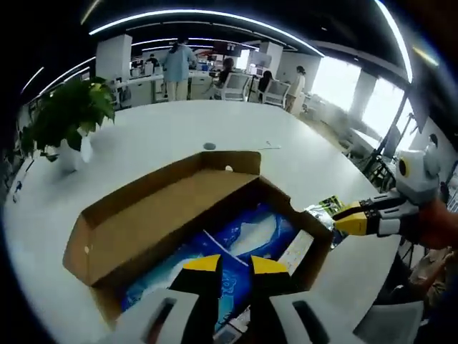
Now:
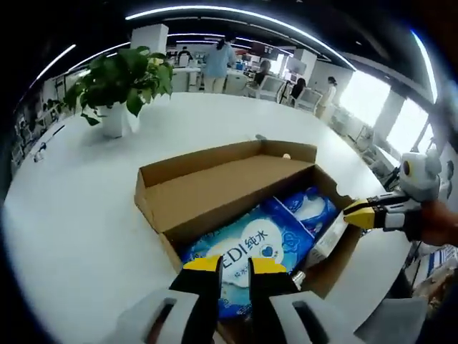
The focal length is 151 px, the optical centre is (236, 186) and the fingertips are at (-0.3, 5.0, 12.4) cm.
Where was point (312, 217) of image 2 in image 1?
[255, 248]
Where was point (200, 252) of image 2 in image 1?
[135, 295]
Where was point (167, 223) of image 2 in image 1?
[100, 272]
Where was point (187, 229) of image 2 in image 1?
[121, 273]
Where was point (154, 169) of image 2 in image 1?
[93, 211]
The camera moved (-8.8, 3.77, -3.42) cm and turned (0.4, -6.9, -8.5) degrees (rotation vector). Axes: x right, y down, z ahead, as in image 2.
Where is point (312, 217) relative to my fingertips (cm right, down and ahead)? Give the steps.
Match in image 1: (255, 248)
Lens distortion: too large to triangulate
Depth by eye ≈ 21.9 cm
Right of the camera ≈ 12.4 cm
Down from the camera ≈ 5.0 cm
From the fingertips = (right, down, depth) − fingertips = (12.4, 5.0, 21.9) − (-0.3, 5.0, 12.4) = (12.7, 0.0, 9.5) cm
Between the fingers? no
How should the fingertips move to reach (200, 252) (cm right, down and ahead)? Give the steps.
Match in image 1: (135, 295)
Lens distortion: too large to triangulate
Depth by eye ≈ 17.3 cm
Right of the camera ≈ -4.5 cm
Down from the camera ≈ 8.3 cm
From the fingertips = (right, down, depth) − fingertips = (-4.5, 8.3, 17.3) − (-0.3, 5.0, 12.4) = (-4.2, 3.3, 4.9) cm
Between the fingers? no
